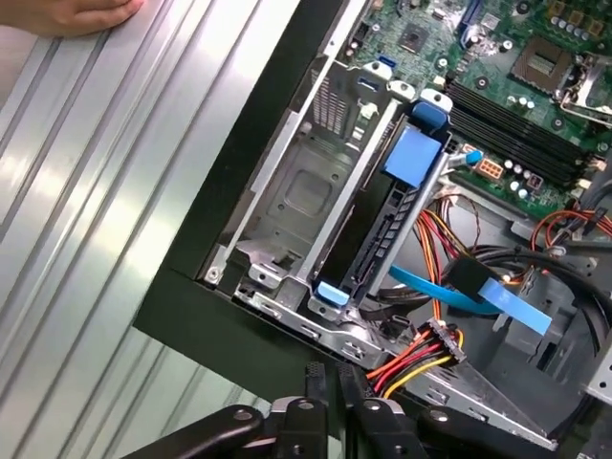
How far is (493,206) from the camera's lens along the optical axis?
344 millimetres

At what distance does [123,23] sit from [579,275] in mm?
449

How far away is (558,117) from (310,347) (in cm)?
31.0

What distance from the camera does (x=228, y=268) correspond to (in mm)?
190

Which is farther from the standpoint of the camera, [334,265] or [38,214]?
[38,214]

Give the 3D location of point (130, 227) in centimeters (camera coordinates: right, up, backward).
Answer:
(-17.1, 0.7, -36.8)

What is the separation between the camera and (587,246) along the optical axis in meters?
0.286

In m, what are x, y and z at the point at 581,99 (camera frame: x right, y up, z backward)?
(0.238, 0.116, -0.323)

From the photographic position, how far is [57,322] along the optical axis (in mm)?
372

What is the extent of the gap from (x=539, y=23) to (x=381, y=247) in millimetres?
283

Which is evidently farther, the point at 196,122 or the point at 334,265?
the point at 196,122

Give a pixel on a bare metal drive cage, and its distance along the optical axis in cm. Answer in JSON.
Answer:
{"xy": [306, 191], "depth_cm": 35.7}

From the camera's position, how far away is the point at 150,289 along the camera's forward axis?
18.7cm

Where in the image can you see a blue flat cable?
[477, 292]

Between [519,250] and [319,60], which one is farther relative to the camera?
[519,250]

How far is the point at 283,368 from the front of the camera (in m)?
0.186

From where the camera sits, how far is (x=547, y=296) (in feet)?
0.958

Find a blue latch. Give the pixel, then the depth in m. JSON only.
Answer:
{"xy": [414, 153], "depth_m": 0.197}

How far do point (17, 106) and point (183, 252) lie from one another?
1.046 ft

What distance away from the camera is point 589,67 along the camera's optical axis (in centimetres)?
32.5
